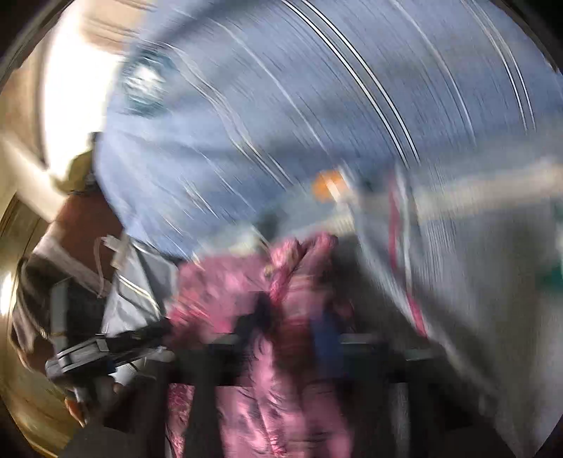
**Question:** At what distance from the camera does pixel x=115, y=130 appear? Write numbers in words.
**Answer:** Two hundred sixty-two millimetres

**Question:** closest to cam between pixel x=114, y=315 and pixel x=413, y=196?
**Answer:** Pixel x=413, y=196

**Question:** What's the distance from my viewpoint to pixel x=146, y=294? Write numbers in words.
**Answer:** Four hundred thirty-seven millimetres

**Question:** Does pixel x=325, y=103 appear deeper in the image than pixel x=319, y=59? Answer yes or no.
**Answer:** Yes

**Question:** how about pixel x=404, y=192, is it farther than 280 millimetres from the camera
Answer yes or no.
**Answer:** No

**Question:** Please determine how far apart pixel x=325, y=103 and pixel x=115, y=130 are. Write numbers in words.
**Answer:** Three hundred sixty-two millimetres

